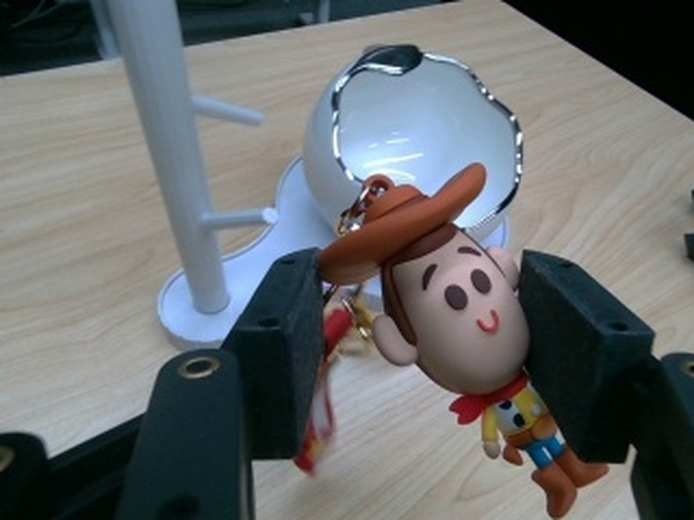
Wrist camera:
Can you tell how far the cowboy-figure keychain at 458,310 is from the camera? Use a full sentence. Answer: The z-distance from the camera to the cowboy-figure keychain at 458,310 is 3.6 in.
What's the depth to the white egg-shaped bowl at 408,131? Use a full sentence. Answer: Looking through the camera, the white egg-shaped bowl at 408,131 is about 13.5 in away.
Judging from the image, how far is the surface at 584,417 from the cowboy-figure keychain at 458,310? Use a full sentence. Answer: The distance from the surface at 584,417 to the cowboy-figure keychain at 458,310 is 1.1 in.
What's the camera's distance to the surface at 59,213? Use a full sentence. Answer: The range from the camera to the surface at 59,213 is 12.8 in.
